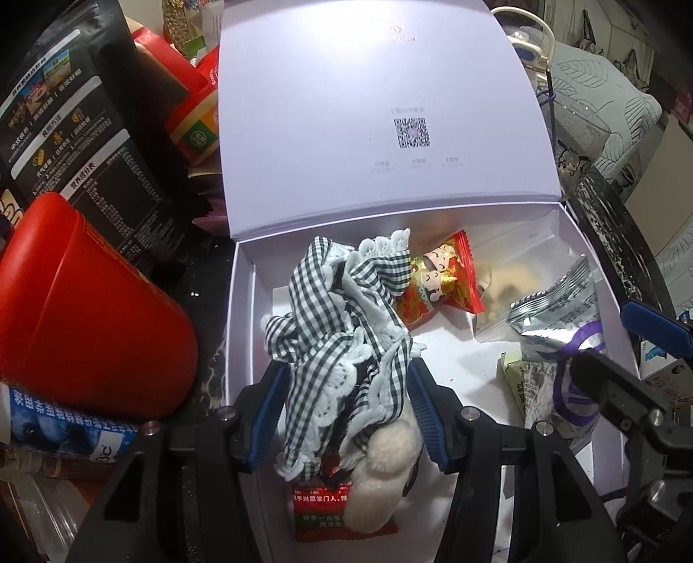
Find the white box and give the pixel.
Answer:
(243, 303)

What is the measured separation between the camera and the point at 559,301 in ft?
0.286

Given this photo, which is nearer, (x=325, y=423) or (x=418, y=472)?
(x=325, y=423)

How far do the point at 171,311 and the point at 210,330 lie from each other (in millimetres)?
38

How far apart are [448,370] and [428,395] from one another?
71 mm

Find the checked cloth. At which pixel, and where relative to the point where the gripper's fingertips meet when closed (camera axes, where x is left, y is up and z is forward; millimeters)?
[347, 329], offset (-1, 22, -39)

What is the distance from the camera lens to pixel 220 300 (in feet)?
0.635

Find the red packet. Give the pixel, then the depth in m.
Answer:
(337, 516), 0.106 m

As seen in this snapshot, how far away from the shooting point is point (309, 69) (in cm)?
11.8

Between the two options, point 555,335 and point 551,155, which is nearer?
point 555,335

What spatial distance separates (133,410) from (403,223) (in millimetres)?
202

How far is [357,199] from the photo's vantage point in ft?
0.445

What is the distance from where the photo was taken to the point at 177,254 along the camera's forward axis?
19.1 centimetres

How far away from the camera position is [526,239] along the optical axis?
15.0 centimetres

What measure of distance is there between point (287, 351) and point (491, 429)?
0.254 ft

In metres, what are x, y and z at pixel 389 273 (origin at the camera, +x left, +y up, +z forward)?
(-0.020, 0.009, 0.116)

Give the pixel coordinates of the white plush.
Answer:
(386,472)

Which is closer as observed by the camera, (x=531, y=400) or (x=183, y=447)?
(x=183, y=447)

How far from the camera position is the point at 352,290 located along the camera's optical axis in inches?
3.78

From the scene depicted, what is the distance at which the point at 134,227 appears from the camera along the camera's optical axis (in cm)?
14.2

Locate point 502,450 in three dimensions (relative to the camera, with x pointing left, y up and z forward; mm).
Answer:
(-48, -48, 60)
